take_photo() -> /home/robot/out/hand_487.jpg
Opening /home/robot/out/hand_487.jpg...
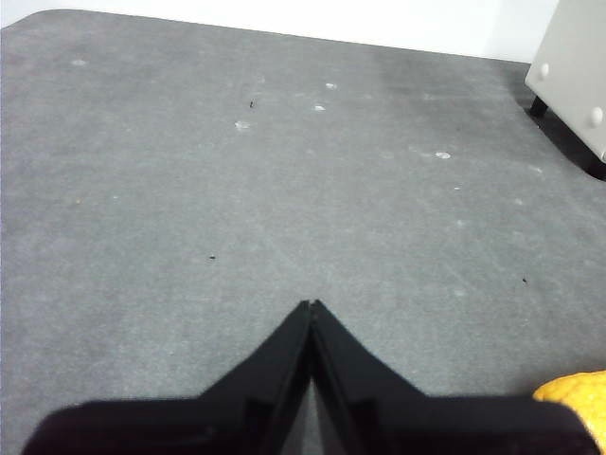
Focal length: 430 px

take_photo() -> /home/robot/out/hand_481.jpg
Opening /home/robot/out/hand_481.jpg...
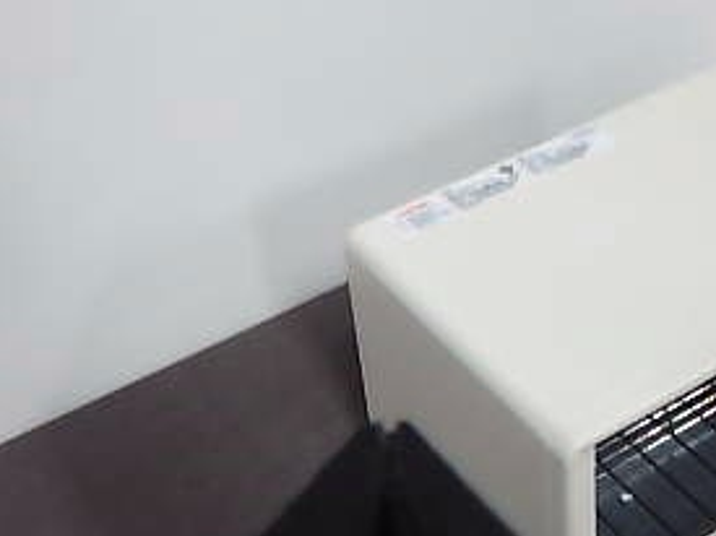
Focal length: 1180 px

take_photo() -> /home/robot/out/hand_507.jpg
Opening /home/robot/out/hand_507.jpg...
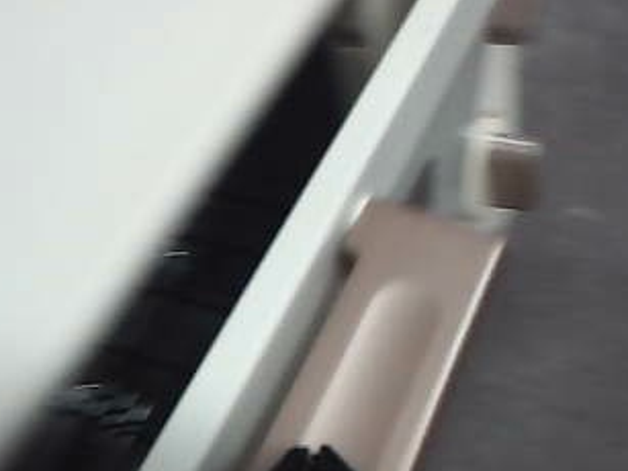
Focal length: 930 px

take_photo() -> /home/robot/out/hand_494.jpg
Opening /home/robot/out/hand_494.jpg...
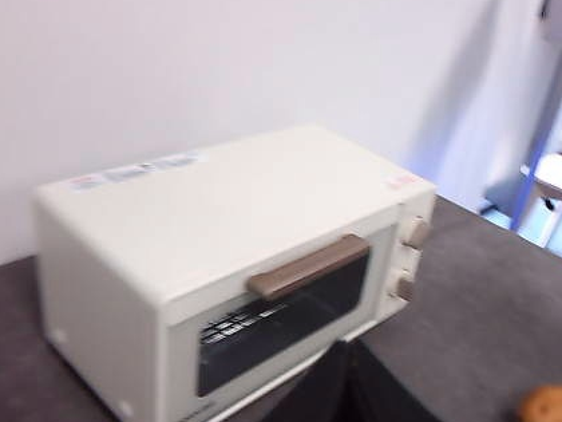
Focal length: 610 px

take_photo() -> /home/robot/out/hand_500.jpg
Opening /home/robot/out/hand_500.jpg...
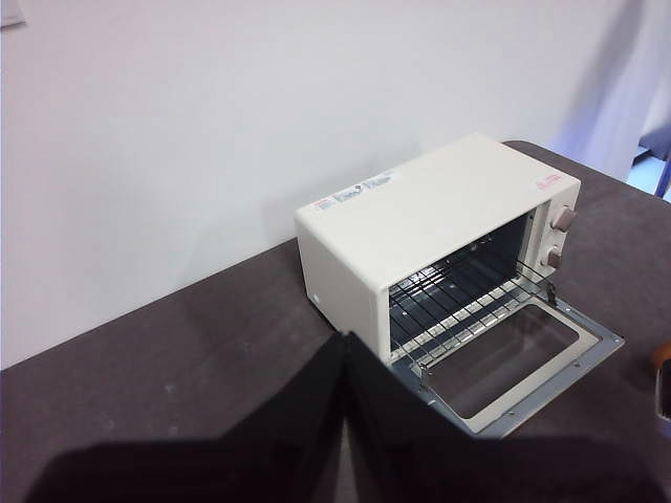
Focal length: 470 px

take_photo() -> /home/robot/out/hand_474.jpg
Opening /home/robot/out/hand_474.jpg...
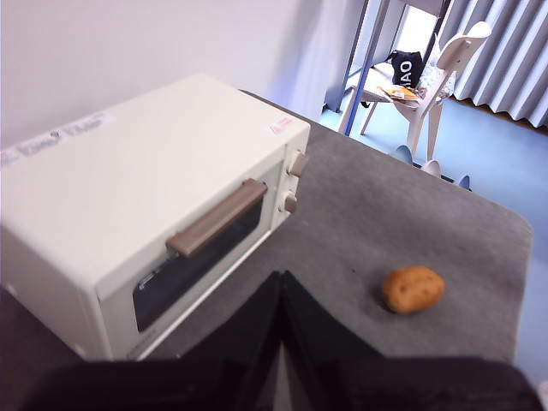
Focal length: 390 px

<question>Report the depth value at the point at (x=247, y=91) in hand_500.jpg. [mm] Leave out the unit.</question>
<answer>750</answer>
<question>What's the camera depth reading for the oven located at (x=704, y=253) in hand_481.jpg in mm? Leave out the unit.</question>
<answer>605</answer>
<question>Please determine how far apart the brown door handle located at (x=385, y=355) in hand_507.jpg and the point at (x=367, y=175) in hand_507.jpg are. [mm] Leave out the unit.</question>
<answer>39</answer>
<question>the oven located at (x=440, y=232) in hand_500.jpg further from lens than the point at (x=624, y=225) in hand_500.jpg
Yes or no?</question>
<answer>No.</answer>
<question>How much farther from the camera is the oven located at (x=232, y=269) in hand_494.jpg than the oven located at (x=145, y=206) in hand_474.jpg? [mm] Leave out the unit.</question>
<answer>121</answer>
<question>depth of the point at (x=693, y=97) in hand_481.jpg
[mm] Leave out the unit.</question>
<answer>721</answer>
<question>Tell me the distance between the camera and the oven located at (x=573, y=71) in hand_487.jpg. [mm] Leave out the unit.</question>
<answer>463</answer>
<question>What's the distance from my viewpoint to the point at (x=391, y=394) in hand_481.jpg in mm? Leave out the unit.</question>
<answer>694</answer>
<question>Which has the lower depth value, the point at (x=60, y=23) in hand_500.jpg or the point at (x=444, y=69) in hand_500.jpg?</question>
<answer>point at (x=60, y=23) in hand_500.jpg</answer>
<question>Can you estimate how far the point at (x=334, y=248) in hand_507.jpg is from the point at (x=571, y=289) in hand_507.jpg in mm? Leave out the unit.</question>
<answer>238</answer>
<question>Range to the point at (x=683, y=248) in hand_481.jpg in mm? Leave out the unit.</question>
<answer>611</answer>
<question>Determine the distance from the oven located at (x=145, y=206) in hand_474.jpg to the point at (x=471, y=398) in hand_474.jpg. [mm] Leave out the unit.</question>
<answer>360</answer>
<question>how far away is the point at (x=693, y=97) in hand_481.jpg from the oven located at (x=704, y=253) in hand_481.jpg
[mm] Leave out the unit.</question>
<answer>154</answer>
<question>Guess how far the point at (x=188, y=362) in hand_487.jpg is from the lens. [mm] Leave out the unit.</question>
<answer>230</answer>
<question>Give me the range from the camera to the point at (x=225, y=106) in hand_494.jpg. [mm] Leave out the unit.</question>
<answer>945</answer>
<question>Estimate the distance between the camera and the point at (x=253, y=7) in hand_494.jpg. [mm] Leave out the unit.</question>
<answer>896</answer>
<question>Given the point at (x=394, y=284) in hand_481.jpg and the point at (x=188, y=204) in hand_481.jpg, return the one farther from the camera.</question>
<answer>point at (x=188, y=204) in hand_481.jpg</answer>
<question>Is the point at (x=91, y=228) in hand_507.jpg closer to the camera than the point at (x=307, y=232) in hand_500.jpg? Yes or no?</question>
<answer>Yes.</answer>
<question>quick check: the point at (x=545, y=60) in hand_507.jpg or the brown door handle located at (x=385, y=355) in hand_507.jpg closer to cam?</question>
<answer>brown door handle located at (x=385, y=355) in hand_507.jpg</answer>
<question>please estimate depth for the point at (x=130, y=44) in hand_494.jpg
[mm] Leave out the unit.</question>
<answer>797</answer>
